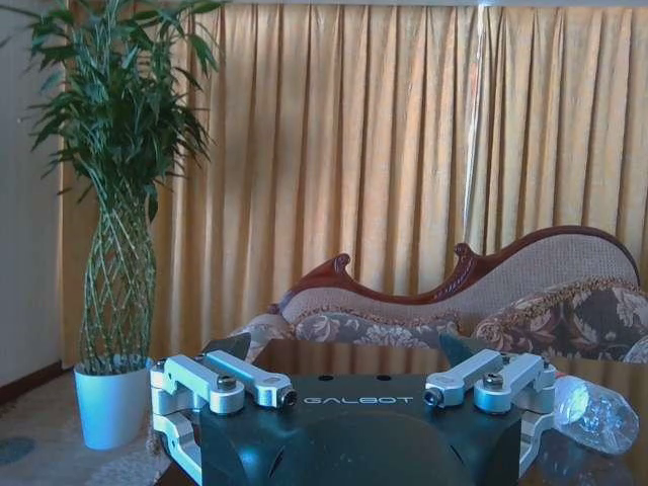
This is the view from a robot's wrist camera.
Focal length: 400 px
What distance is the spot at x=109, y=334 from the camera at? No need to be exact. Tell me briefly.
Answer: 6 feet or so.
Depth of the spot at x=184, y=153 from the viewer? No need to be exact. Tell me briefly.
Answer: Estimated at 8 feet.
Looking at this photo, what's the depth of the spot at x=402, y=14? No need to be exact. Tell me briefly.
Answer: Around 8 feet.
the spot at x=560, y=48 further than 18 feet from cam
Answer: No
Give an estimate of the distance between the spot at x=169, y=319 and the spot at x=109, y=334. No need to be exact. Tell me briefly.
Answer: The distance is about 2 feet.
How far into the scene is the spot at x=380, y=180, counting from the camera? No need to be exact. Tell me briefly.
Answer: I'd estimate 8 feet.
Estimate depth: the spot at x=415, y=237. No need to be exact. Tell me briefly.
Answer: Estimated at 8 feet.
